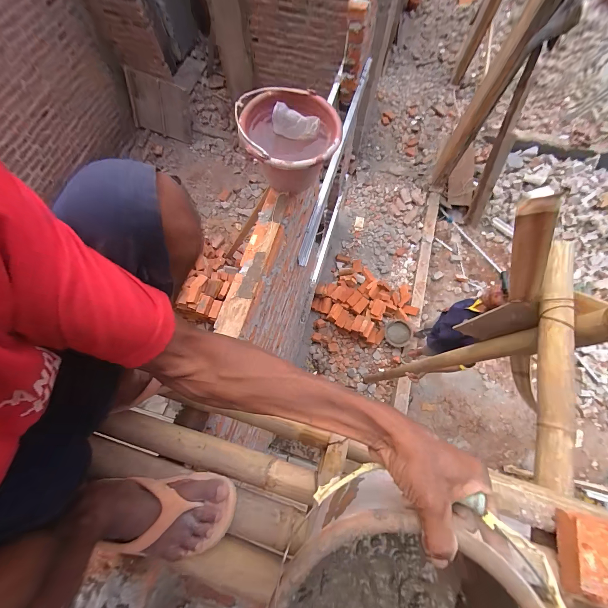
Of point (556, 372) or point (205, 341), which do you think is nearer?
point (205, 341)

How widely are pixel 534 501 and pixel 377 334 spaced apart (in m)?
2.048

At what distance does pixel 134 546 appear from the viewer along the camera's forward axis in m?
0.392

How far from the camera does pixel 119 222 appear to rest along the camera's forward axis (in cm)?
22.0

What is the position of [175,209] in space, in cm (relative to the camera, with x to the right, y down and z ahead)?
(-11.9, -8.7, 24.9)

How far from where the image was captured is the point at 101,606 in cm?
48.1

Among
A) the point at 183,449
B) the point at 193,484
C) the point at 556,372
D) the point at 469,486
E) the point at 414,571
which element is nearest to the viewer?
the point at 469,486

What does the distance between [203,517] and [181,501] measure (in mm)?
45

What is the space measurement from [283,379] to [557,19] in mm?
2894

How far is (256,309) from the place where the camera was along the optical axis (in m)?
0.716

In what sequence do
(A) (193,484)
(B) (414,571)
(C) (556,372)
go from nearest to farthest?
(B) (414,571) < (A) (193,484) < (C) (556,372)

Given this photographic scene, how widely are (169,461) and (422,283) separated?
2.624 m

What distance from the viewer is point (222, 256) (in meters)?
2.693

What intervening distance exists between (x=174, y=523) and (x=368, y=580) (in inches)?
11.37

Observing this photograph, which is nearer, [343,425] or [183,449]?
[343,425]

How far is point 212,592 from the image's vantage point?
655 millimetres

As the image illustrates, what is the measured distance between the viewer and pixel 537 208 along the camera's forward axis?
45.4 centimetres

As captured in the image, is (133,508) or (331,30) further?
(331,30)

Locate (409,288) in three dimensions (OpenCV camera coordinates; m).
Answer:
(1.043, -0.154, 2.669)

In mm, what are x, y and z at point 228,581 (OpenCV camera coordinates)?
(-119, 436, 424)

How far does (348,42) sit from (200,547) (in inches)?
69.41

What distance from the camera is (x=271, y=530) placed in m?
0.441

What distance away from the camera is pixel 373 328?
2.448 meters
